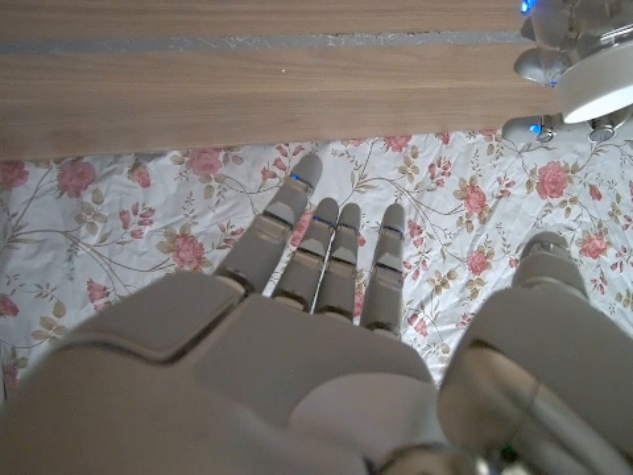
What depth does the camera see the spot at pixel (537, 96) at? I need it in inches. It's 18.6 in away.
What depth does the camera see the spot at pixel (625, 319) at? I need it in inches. It's 22.8 in away.
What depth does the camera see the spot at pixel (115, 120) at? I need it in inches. It's 17.7 in away.
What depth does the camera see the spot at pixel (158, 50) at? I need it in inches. It's 12.8 in away.
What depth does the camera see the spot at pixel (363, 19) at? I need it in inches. It's 11.6 in away.
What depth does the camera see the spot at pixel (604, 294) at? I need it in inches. It's 22.9 in away.
